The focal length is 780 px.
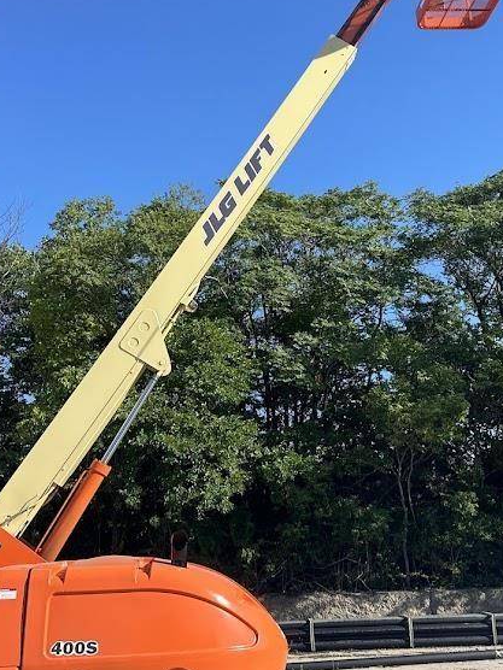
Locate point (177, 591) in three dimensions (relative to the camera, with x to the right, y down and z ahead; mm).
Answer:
(-496, 1737, 5447)

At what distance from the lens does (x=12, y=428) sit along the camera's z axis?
1772 cm

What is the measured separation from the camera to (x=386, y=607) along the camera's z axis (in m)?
15.9

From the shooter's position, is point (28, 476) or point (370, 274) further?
point (370, 274)

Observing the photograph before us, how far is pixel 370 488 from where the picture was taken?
56.3 feet

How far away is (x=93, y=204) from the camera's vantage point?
56.1 feet

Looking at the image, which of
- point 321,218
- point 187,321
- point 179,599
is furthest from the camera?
point 321,218

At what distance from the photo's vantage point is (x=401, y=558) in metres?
16.6

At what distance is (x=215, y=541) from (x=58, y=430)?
10.6 meters

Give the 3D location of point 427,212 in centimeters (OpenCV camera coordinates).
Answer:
(397, -276, 1731)

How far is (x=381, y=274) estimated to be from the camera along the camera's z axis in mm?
16786

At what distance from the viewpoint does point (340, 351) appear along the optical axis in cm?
1575

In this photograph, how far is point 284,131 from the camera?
6.88 meters

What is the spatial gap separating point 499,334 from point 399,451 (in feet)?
11.0

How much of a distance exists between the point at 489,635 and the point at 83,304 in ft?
30.6

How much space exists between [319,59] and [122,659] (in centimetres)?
517

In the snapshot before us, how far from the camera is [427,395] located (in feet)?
49.1

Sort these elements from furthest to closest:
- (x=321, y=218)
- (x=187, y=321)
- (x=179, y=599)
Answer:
(x=321, y=218) → (x=187, y=321) → (x=179, y=599)

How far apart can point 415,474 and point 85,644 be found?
1260 centimetres

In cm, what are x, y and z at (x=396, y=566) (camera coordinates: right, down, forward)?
(306, 488, 1665)

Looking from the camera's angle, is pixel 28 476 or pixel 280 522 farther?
pixel 280 522

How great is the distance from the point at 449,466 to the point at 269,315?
508 centimetres
